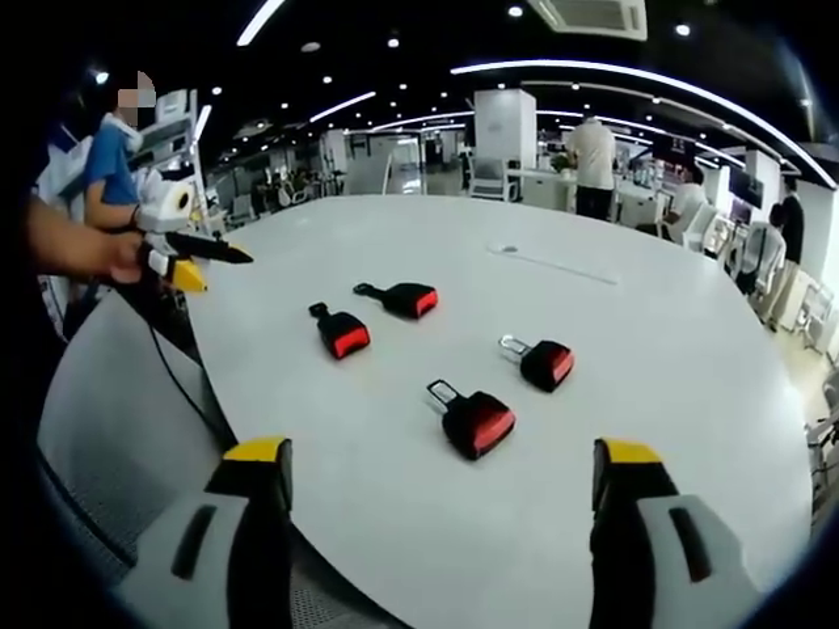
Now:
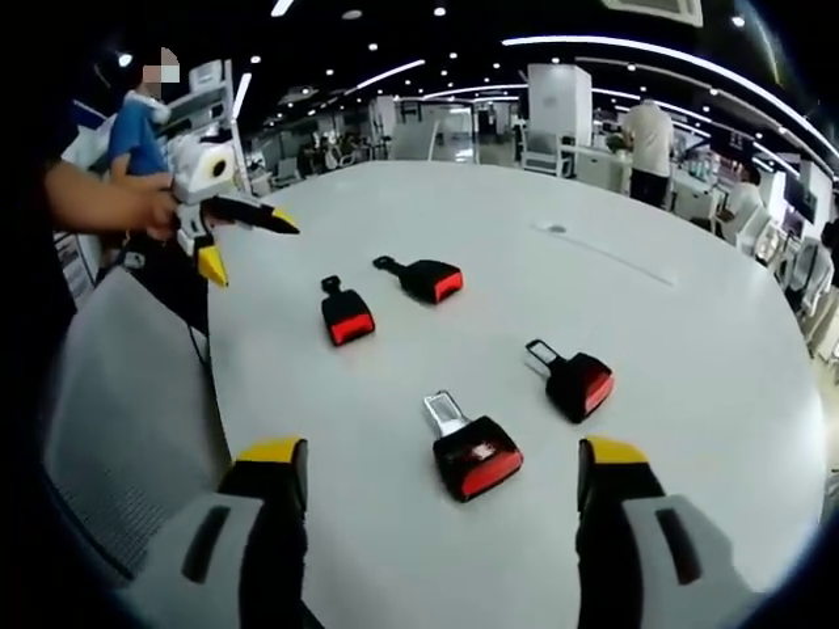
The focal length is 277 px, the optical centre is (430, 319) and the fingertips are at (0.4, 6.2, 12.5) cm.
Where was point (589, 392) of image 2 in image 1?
[554, 365]
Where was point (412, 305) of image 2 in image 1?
[396, 322]
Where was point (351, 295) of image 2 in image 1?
[344, 316]
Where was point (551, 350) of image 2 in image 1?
[519, 342]
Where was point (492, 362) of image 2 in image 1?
[473, 356]
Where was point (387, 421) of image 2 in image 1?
[396, 409]
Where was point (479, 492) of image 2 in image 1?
[487, 447]
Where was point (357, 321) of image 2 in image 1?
[355, 336]
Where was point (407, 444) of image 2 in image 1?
[415, 425]
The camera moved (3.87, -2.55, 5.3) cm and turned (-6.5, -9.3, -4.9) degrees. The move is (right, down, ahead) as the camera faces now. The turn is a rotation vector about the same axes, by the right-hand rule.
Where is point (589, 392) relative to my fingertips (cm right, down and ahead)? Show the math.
Same point in image 1: (554, 365)
Lens distortion: too large to triangulate
Depth ≈ 18.0 cm
Right of the camera ≈ 12.1 cm
Down from the camera ≈ 5.5 cm
Offset = (right, down, depth) − fingertips = (12.1, 5.5, 18.0) − (0.4, 6.2, 12.5) = (11.7, -0.7, 5.5) cm
Between the fingers? no
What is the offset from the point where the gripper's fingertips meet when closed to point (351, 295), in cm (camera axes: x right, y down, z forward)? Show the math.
Same point in image 1: (344, 316)
Lens distortion: small
With the camera's turn undone = (344, 316) rotated by (6.5, 9.3, 4.9) degrees = (393, 280)
Shift in x = 393 − 351 = 42 px
Pixels from centre = 393 − 430 = -37 px
Depth = (focal length × move right − pixels from centre × move ahead) / shift = (277 × 3.87 − (-37) × 5.3) / 42 = (1071.99 − (-196.1)) / 42 = 1268.09 / 42 = 30.2 cm
Right of the camera ≈ -8.8 cm
Down from the camera ≈ -2.7 cm
Offset = (right, down, depth) − fingertips = (-8.8, -2.7, 30.2) − (0.4, 6.2, 12.5) = (-9.2, -8.9, 17.7) cm
Between the fingers? no
